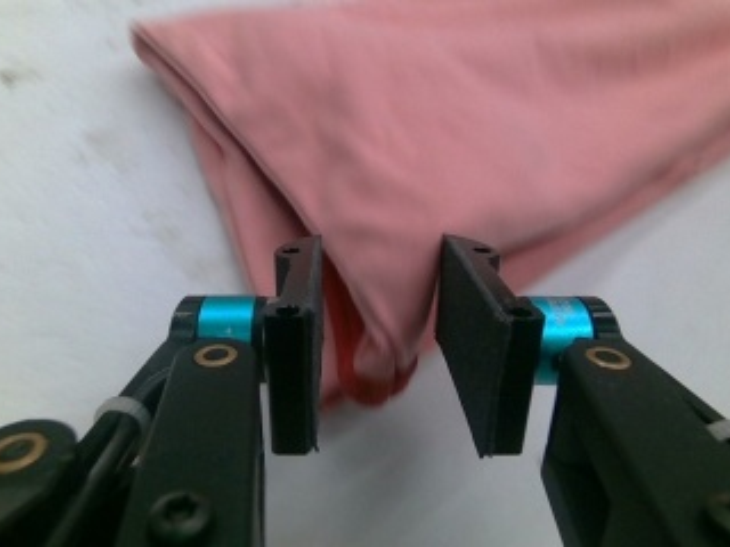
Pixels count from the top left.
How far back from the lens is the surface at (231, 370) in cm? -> Close to 6.7 centimetres.
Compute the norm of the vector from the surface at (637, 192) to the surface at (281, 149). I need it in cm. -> Approximately 13.1 centimetres.
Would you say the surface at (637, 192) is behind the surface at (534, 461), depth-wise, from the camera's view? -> yes
